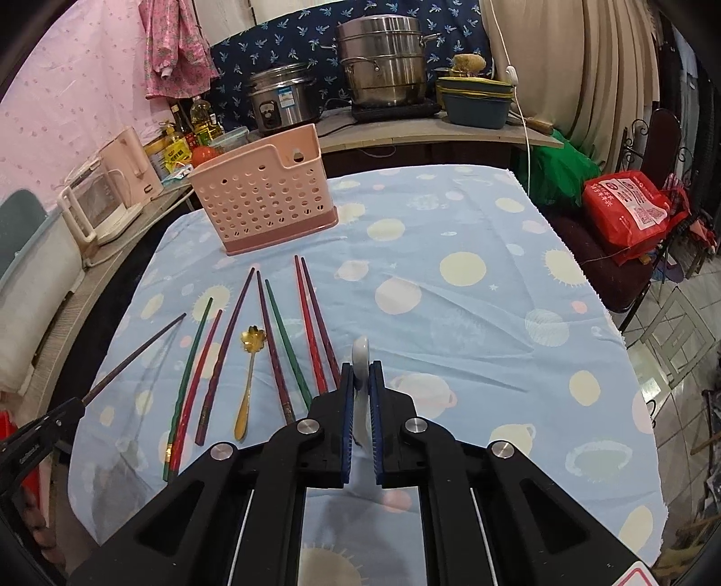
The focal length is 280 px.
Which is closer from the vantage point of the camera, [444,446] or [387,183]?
[444,446]

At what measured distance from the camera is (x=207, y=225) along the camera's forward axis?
50.0 cm

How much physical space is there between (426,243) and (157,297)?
0.42 metres

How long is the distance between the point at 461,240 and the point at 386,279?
11.3cm

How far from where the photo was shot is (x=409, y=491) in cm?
16.1

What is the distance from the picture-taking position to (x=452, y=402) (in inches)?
7.85

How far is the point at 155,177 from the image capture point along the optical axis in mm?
599

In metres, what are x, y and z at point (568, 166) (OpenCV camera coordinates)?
(0.669, -0.445, 0.644)

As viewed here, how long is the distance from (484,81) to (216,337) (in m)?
0.80

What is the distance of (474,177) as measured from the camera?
448 millimetres

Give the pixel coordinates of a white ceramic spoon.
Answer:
(361, 355)

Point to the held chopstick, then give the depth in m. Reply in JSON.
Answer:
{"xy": [134, 355], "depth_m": 0.292}

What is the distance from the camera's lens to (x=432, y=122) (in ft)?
2.23

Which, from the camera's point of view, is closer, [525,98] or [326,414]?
[326,414]

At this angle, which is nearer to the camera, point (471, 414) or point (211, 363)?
point (471, 414)

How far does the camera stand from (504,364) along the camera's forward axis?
210 mm

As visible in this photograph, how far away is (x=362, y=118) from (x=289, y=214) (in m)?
0.58

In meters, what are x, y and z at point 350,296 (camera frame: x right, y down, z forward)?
(-0.013, -0.007, 0.294)

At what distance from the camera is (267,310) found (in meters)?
0.30
